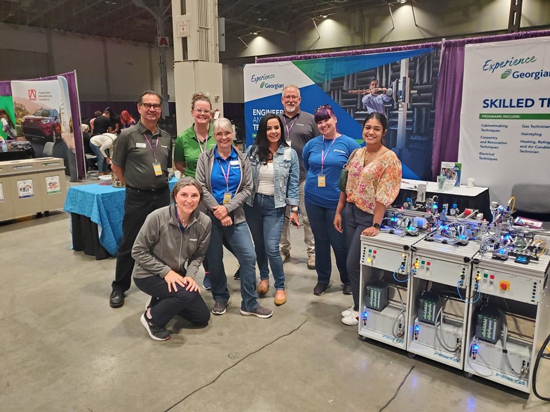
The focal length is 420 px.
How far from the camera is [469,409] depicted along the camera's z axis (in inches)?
80.5

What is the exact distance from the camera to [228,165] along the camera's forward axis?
2855 millimetres

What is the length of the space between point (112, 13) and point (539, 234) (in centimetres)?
1596

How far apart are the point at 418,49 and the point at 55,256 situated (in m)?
4.49

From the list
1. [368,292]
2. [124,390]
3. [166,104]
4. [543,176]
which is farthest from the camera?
[166,104]

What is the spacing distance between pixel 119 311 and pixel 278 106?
3.74 m

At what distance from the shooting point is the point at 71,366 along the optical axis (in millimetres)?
2453

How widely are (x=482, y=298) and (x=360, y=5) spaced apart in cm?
1256

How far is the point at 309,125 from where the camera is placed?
3.84 metres

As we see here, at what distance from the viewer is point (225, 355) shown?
8.30 feet

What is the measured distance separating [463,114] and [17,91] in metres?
9.97

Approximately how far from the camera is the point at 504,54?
3.95 m

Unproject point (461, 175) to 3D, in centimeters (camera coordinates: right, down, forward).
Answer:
(195, -32, 438)

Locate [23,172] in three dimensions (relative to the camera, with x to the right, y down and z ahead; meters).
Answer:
(-3.36, -0.45, 5.58)

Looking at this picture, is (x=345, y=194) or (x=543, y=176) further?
(x=543, y=176)

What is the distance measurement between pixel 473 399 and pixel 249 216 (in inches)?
70.3

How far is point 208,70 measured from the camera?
5.02 metres

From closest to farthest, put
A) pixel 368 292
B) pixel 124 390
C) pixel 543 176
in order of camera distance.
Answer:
pixel 124 390 < pixel 368 292 < pixel 543 176

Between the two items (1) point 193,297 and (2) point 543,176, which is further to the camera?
(2) point 543,176

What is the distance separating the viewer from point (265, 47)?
1655 cm

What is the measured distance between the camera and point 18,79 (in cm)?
1548

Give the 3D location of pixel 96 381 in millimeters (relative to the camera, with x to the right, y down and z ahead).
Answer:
(-987, 968, 2309)
